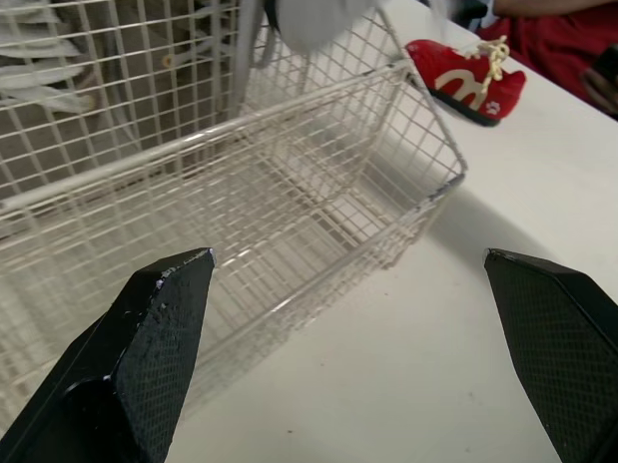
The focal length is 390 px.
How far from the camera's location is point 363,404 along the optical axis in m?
0.237

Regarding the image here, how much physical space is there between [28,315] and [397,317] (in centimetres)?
22.8

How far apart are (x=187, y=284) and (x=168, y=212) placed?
22.2cm

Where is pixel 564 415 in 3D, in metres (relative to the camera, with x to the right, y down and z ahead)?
(0.046, 0.033, 0.069)

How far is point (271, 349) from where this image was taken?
24.7 cm

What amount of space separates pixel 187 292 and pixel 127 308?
0.057ft

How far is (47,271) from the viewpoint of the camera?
0.240 meters

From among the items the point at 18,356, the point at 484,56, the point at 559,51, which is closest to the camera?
the point at 18,356

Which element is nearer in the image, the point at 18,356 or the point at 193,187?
the point at 18,356

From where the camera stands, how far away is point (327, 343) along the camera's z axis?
257 mm

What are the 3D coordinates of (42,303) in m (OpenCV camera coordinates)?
(-0.154, 0.042, 0.228)

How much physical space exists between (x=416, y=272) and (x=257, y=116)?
0.582ft

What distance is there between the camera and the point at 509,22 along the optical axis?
2.769 ft

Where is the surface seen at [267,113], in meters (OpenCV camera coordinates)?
(-0.022, -0.061, 0.205)

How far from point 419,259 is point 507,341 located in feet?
0.749

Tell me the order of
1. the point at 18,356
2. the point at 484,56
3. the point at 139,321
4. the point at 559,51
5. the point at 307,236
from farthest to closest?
the point at 559,51 → the point at 484,56 → the point at 307,236 → the point at 18,356 → the point at 139,321

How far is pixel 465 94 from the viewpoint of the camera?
1.501 feet

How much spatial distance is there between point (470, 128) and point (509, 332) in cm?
42.3

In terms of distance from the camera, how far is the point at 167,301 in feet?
0.239

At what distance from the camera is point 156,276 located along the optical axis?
0.073 metres

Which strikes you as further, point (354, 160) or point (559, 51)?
point (559, 51)

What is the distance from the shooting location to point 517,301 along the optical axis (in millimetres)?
86

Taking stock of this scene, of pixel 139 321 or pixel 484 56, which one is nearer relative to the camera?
pixel 139 321
